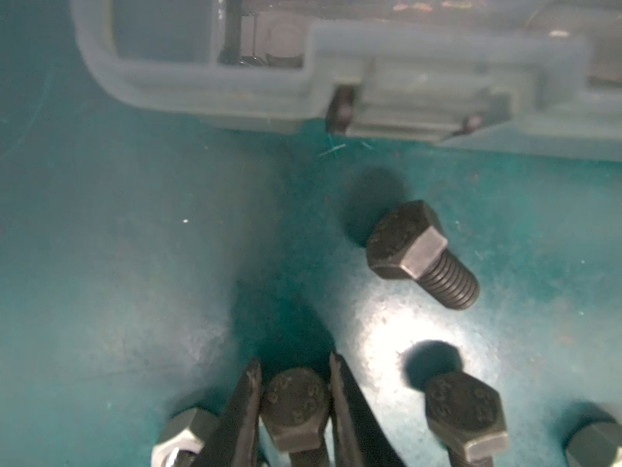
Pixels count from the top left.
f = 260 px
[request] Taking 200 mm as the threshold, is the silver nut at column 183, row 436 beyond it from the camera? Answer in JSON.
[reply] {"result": false}
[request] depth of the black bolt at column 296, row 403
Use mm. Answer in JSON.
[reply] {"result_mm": 88}
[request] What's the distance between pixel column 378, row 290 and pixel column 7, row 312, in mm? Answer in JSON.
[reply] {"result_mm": 133}
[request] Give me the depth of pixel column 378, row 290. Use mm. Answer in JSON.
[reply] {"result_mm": 95}
